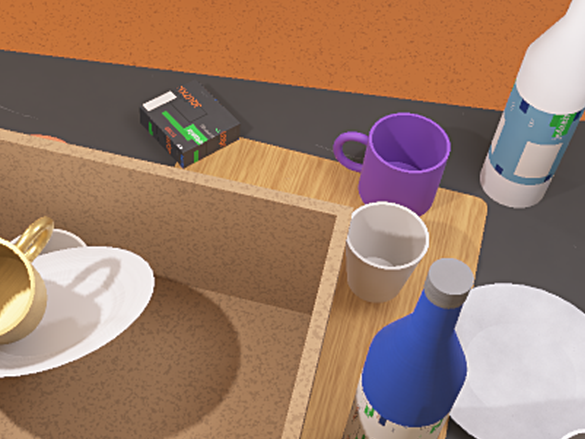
<question>Depth reading at the bottle seen at (407,388)?</question>
<answer>67.8 centimeters</answer>
<question>How far back from the lens is the plate seen at (70,317)?</question>
<answer>78.1 centimeters</answer>
<question>Let me check the distance from the plate seen at (70,317) to the surface at (556,327).</question>
<answer>49.1 centimeters</answer>
<question>In this picture, how far from the camera is the surface at (558,253)?</question>
<answer>102.6 centimeters</answer>
